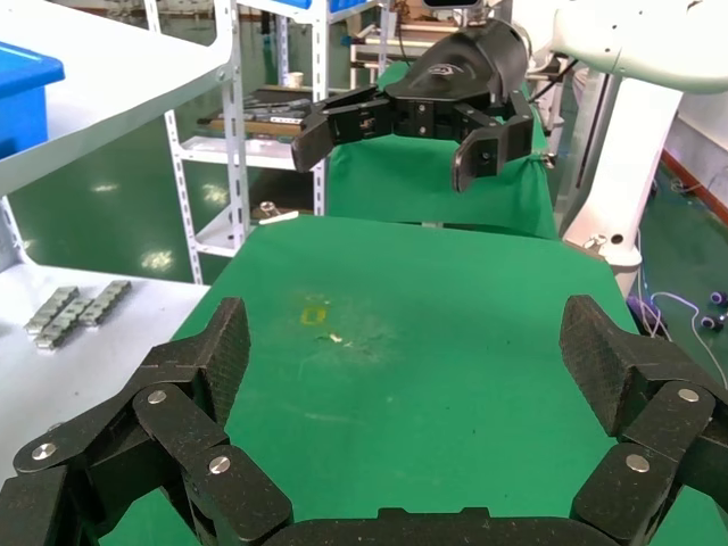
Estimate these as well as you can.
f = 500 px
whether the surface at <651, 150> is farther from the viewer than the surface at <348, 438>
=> Yes
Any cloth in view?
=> Yes
